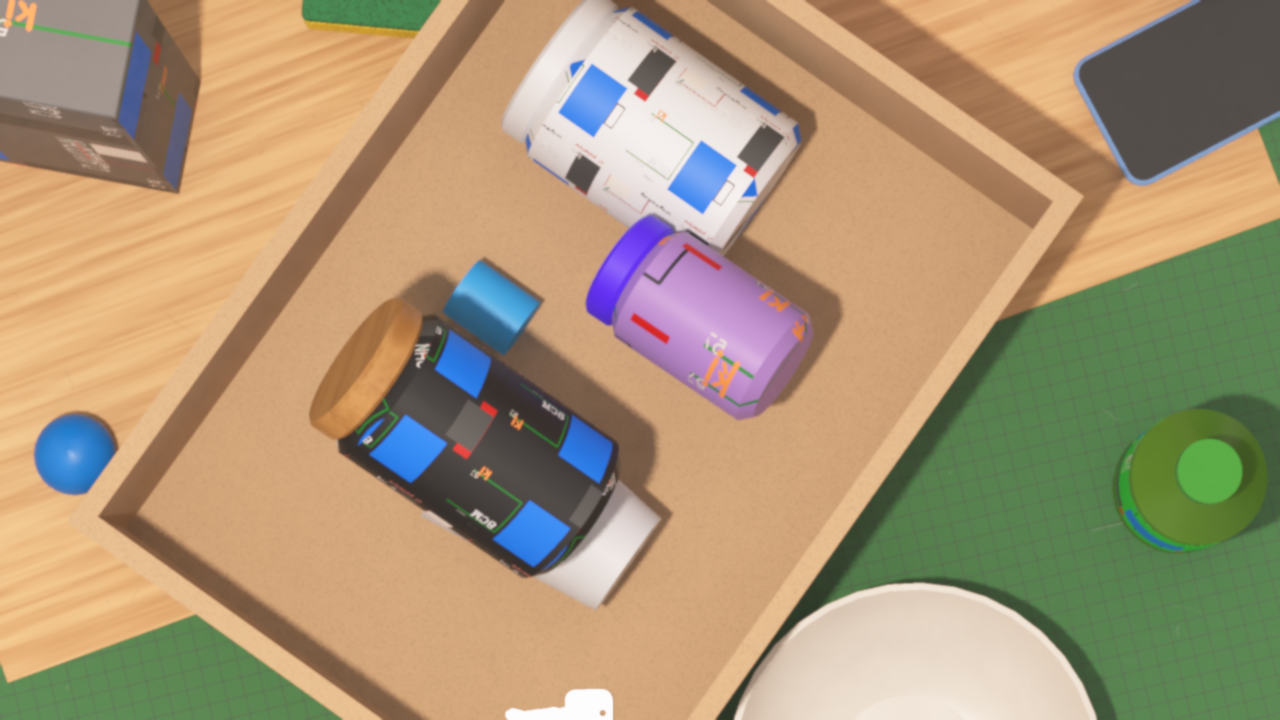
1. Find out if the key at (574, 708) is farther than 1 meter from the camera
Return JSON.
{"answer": true}
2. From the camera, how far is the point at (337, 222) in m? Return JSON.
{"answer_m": 2.31}
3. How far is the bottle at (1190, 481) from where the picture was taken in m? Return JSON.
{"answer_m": 2.19}
